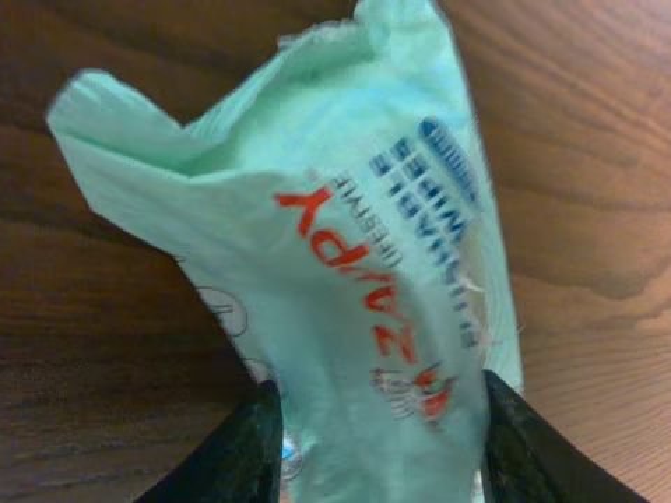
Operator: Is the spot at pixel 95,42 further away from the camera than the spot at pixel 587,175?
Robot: No
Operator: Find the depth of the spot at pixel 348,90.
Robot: Looks like 0.071 metres.
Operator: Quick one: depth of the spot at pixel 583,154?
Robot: Roughly 0.155 metres.
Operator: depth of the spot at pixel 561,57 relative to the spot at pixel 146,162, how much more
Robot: Roughly 0.077 metres.
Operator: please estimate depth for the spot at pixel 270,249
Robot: Somewhere near 0.068 metres.
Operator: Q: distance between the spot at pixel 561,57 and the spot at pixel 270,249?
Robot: roughly 0.126 metres
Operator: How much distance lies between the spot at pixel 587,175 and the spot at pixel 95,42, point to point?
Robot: Estimated: 0.154 metres.
